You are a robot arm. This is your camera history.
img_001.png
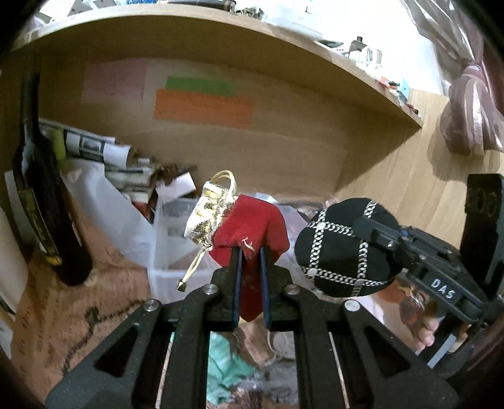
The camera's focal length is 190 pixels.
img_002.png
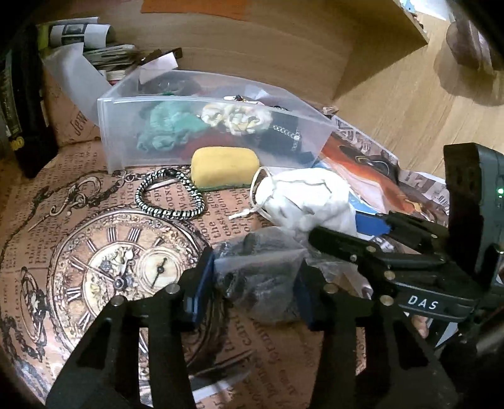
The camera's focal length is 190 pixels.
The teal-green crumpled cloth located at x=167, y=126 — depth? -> Around 148 millimetres.
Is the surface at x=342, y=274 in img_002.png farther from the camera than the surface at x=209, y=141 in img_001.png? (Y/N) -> N.
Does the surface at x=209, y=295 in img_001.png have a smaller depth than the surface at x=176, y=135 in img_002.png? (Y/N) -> Y.
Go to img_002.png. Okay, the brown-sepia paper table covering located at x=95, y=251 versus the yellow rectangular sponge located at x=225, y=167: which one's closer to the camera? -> The brown-sepia paper table covering.
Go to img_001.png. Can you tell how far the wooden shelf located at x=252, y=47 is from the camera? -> Around 186 millimetres.
